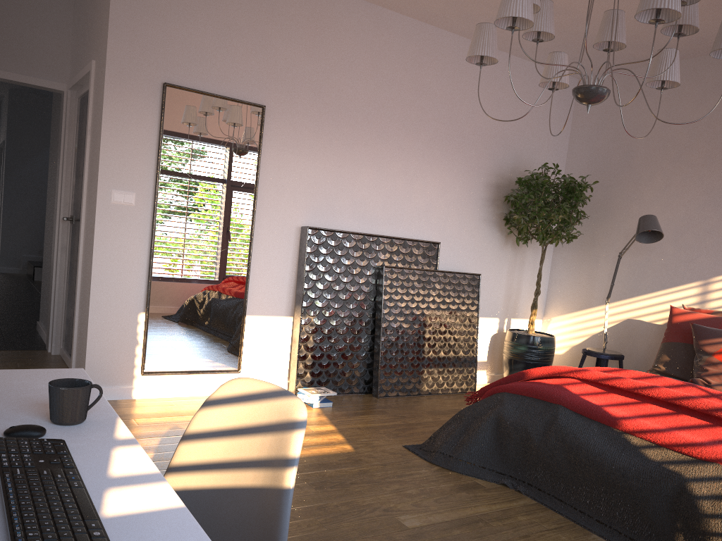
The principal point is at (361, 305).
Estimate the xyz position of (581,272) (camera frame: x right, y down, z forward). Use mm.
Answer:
(2032, -294, 5758)

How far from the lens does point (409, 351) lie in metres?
4.94

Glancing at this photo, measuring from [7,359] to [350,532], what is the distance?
3.41m

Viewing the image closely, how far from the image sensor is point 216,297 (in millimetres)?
4251

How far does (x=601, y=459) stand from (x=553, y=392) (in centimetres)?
50

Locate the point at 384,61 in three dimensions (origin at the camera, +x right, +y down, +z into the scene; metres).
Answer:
(0.18, -1.84, 4.71)

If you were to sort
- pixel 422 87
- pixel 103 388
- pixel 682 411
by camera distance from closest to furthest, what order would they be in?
pixel 682 411, pixel 103 388, pixel 422 87

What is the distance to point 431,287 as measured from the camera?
5.06m

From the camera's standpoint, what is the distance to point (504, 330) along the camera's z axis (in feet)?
19.2

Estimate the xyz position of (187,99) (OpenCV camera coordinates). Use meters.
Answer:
(-1.10, -1.30, 3.95)

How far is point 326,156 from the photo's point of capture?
15.0 feet

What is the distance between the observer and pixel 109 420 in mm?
1315

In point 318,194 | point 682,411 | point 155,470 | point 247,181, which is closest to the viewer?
point 155,470

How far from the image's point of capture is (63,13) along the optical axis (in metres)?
4.78

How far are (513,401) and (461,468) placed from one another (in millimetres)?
460

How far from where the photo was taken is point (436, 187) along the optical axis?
515 cm

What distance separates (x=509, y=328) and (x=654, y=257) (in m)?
1.40

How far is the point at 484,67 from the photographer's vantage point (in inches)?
206

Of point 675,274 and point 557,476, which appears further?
point 675,274

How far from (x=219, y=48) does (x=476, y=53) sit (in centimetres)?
182

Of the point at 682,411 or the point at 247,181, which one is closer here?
the point at 682,411

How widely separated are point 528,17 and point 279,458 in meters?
2.14

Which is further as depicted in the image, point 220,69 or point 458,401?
point 458,401
